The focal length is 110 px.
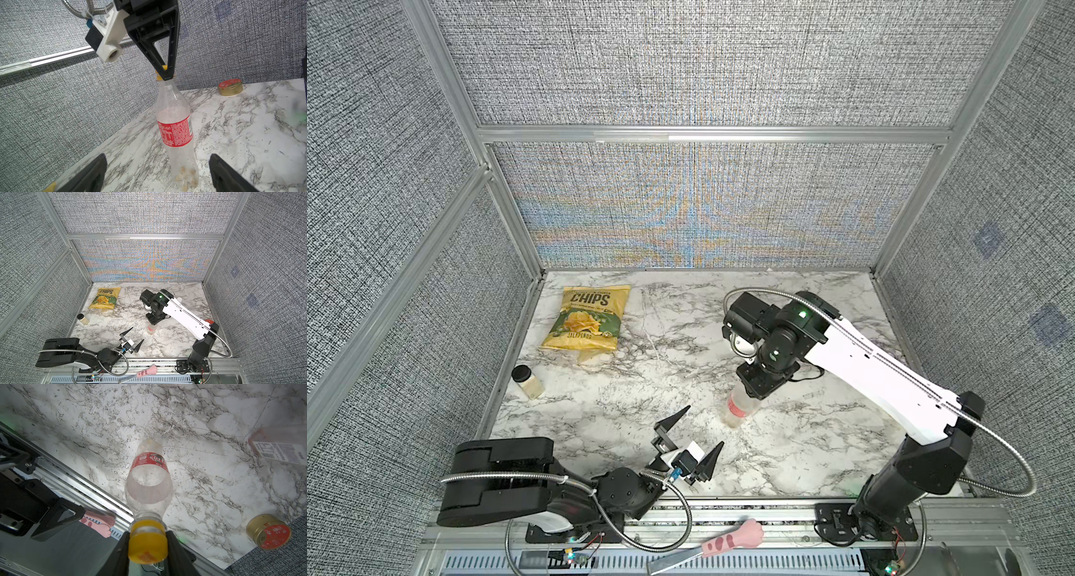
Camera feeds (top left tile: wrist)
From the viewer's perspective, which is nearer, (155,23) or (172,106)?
(155,23)

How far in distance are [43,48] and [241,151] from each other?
82.2cm

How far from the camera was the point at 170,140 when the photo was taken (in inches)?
7.20

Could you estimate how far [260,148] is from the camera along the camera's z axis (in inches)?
9.47

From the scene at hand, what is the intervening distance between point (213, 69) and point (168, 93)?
58.9cm

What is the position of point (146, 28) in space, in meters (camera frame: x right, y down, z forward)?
(-0.012, -0.080, 0.133)

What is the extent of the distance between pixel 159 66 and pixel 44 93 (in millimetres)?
647

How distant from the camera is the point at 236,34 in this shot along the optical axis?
50.3 cm

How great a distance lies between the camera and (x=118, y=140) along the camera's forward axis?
546 millimetres

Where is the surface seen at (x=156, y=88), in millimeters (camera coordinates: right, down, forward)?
(-9, -66, 858)

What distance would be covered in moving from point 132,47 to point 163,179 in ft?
2.410

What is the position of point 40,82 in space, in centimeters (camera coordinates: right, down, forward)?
(-54.1, -6.9, 49.9)

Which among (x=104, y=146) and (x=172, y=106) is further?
(x=104, y=146)

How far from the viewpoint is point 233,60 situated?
55.6cm

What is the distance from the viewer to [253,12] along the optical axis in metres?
0.437

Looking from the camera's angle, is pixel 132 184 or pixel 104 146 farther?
pixel 104 146

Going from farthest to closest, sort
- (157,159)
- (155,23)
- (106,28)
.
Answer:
1. (157,159)
2. (106,28)
3. (155,23)

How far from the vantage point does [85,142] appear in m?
0.603

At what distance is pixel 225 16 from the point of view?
50.1 cm

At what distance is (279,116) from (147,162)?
0.391 meters

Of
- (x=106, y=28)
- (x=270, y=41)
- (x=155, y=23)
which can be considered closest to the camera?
(x=155, y=23)

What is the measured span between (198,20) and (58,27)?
707 millimetres

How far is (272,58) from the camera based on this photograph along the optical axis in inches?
18.12
